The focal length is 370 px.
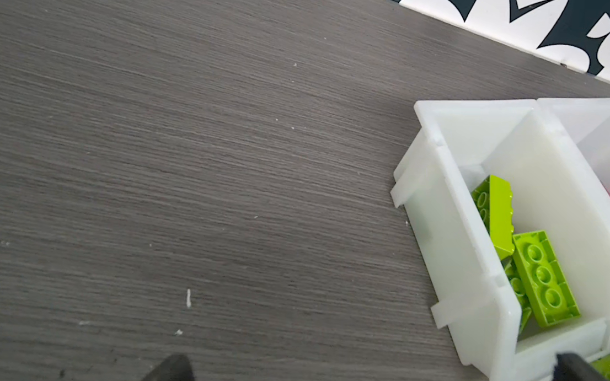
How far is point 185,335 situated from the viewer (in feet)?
0.77

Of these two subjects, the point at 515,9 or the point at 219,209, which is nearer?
the point at 219,209

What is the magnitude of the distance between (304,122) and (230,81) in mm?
73

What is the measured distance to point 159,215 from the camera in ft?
0.87

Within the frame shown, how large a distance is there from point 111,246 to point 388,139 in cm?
22.5

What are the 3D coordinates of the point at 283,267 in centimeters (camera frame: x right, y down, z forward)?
(-1.2, 4.8, 26.1)

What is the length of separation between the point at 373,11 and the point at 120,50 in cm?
27.1

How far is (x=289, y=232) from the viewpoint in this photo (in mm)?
274

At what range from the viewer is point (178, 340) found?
23.1 centimetres

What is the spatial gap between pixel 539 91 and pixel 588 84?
11.1 cm

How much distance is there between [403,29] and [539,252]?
288mm

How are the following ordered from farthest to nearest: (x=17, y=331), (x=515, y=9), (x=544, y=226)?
(x=515, y=9), (x=544, y=226), (x=17, y=331)

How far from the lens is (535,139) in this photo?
27.5 cm

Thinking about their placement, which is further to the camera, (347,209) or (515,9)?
(515,9)

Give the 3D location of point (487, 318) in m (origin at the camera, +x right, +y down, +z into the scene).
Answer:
(0.106, 0.069, 0.203)

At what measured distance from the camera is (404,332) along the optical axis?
252 millimetres

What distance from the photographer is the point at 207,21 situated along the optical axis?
0.37 metres

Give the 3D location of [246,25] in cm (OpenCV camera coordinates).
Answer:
(-5.6, -15.4, 37.4)

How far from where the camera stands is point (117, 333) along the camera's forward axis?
0.23m

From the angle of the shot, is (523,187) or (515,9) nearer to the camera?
(523,187)

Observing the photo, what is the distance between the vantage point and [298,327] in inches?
9.61

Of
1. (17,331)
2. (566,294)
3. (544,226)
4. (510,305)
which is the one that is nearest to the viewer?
(510,305)
